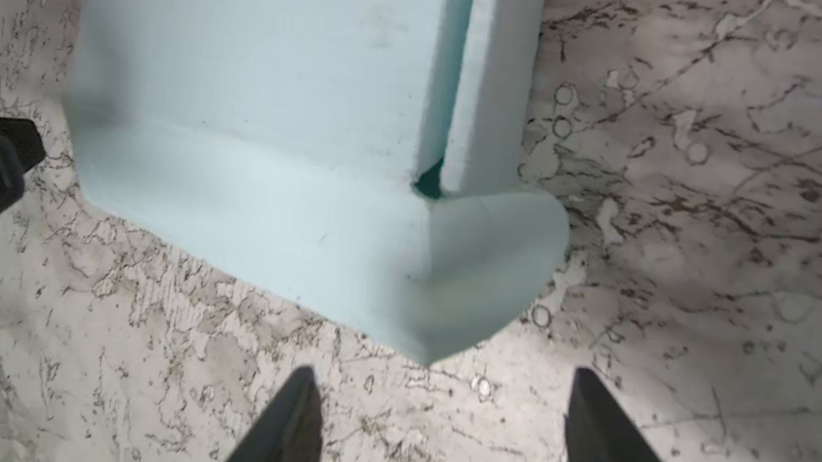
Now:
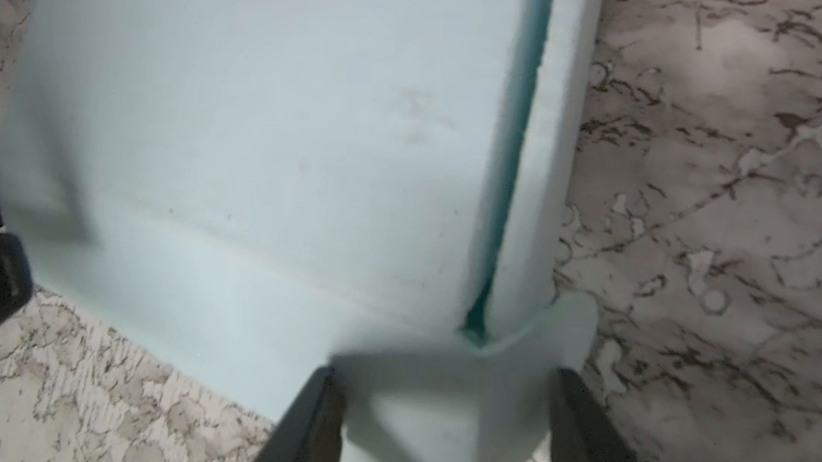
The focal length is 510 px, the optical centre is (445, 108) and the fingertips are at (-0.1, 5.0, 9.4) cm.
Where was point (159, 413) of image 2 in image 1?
[231, 309]
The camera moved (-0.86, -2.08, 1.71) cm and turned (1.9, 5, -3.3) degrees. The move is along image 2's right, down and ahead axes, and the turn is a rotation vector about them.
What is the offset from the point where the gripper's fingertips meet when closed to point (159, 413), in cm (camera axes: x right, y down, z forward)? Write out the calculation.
Same point in image 1: (231, 309)
Lens distortion: small
Without the rotation = (231, 309) rotated by (-1.9, -5, 3.3) degrees = (160, 323)
Disparity in y = 323 - 413 = -90 px
Pixels from centre = 323 - 108 = 215 px
Depth = (focal length × move down - pixels from centre × move ahead) / disparity = (510 × (-2.08) - 215 × 1.71) / (-90) = (-1060.8 - 367.65) / (-90) = -1428.45 / (-90) = 15.9 cm
Right of the camera ≈ -8.9 cm
Down from the camera ≈ 9.0 cm
Offset = (right, down, depth) - fingertips = (-8.9, 9.0, 15.9) - (-0.1, 5.0, 9.4) = (-8.8, 4.0, 6.5) cm
Would closing now pinch that exact spot? no
